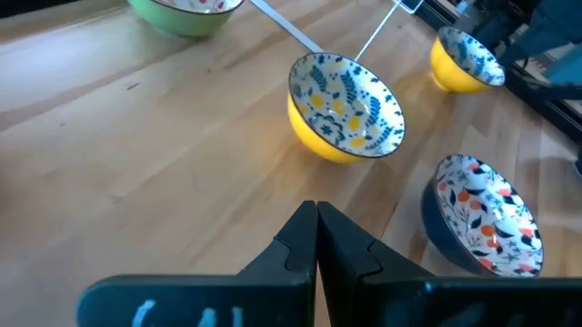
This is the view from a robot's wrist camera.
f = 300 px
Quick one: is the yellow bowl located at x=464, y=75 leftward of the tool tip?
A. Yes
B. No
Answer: B
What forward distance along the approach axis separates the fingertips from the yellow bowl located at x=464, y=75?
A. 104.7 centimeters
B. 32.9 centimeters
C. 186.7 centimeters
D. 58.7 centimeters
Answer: B
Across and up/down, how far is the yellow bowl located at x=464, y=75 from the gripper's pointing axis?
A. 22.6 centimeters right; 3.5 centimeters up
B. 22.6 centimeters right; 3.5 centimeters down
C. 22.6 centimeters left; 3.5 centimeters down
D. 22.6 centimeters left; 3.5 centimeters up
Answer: A
